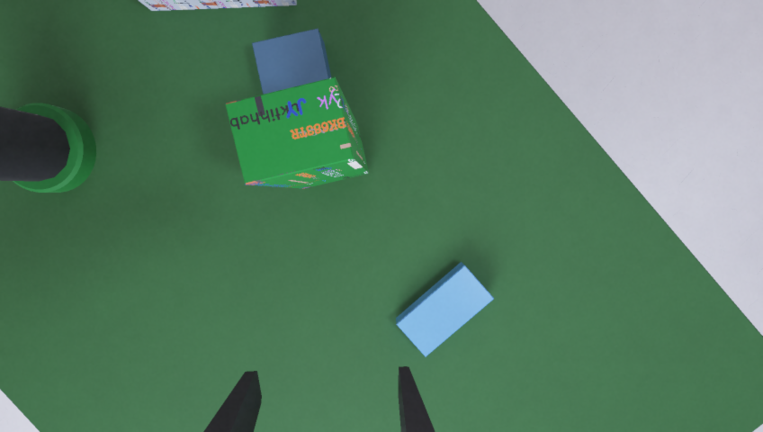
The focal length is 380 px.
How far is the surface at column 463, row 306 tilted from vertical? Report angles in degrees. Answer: 90
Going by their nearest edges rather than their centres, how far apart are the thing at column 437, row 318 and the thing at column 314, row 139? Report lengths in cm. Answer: 13.2
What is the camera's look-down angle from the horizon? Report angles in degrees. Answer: 86
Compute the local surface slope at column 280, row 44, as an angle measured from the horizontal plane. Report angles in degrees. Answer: 0
